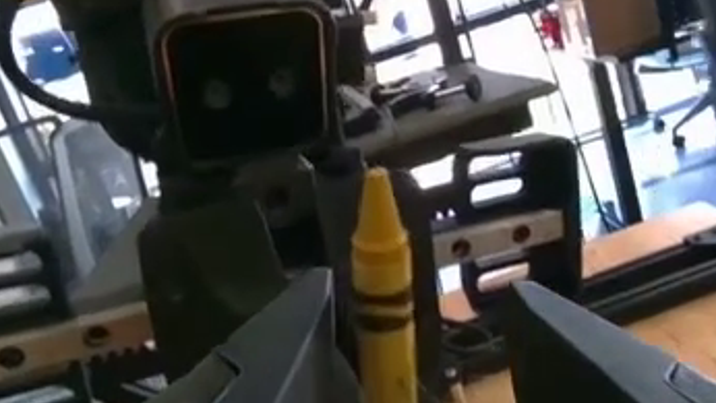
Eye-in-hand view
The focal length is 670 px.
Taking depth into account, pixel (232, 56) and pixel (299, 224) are 4.9 cm apart.
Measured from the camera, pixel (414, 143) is 98.0 cm away.
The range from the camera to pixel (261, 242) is 15.9 cm.
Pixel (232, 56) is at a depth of 18.1 cm.
